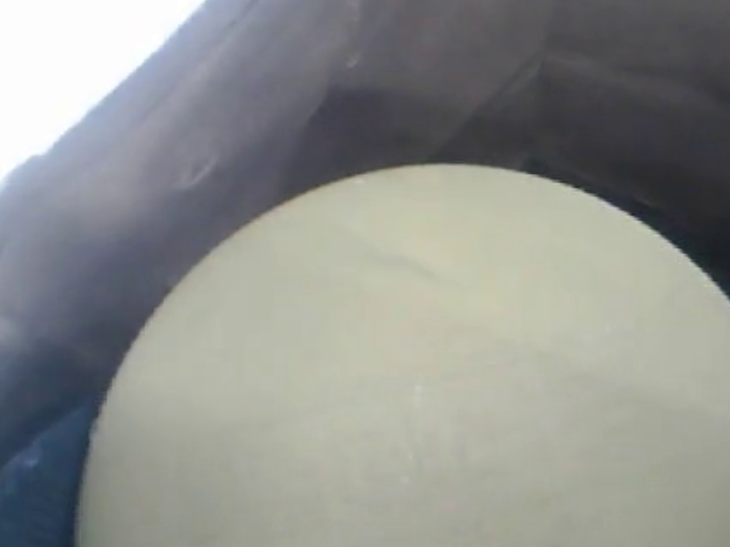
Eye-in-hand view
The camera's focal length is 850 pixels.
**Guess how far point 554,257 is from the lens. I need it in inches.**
I'd estimate 3.4 inches.

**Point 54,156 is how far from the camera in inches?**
Its depth is about 4.1 inches.

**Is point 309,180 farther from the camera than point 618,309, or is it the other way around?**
Point 309,180 is further.

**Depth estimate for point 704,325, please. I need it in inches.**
About 3.4 inches from the camera.

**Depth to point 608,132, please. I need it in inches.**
It's about 10.7 inches away.

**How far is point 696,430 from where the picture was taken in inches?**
It's about 3.1 inches away.

